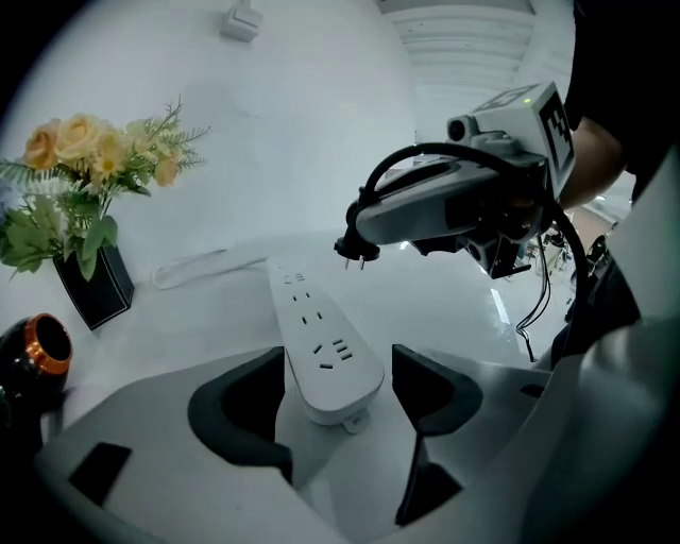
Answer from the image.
<question>In the actual world, the point at (249, 285) is how far from the point at (362, 349)?</question>
<answer>19.9 cm</answer>
<question>Where in the image do you see a plug, and how far from the camera (in cm)?</question>
<answer>(357, 248), 10.9 cm</answer>
<question>Locate a power strip with one point.</question>
<answer>(319, 340)</answer>
<question>Say the depth of the point at (247, 275).</question>
<answer>24.7 cm</answer>
